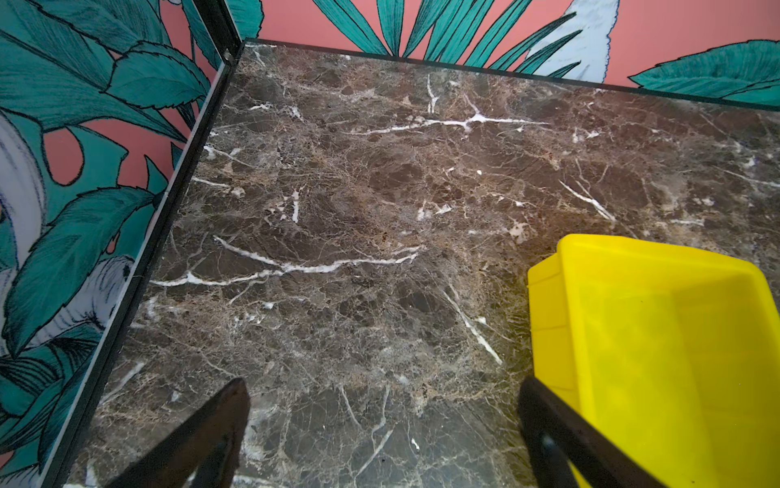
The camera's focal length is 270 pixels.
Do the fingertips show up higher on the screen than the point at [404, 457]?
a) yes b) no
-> a
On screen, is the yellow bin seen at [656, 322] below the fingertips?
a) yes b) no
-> b
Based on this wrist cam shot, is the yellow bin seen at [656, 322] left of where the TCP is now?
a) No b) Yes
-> a
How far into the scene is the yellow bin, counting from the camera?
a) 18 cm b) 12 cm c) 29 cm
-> c
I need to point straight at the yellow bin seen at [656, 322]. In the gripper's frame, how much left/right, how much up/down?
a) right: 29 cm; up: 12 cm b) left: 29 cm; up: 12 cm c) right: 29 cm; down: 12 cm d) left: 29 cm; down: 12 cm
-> c
